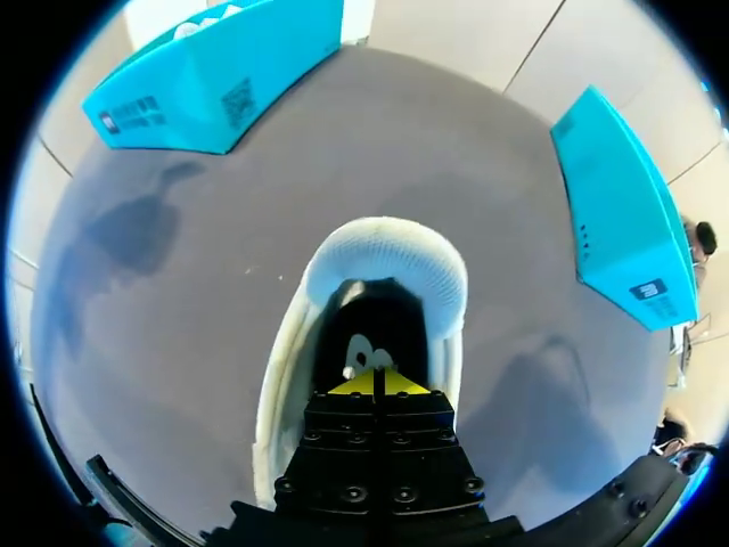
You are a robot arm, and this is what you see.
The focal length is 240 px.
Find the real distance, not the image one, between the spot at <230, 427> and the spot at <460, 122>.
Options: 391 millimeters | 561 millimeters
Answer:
391 millimeters
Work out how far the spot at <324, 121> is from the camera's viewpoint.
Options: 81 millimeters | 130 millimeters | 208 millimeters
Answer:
208 millimeters
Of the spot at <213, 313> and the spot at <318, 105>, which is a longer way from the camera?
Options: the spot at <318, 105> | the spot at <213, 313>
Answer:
the spot at <318, 105>
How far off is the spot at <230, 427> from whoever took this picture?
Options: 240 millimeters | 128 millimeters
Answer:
128 millimeters
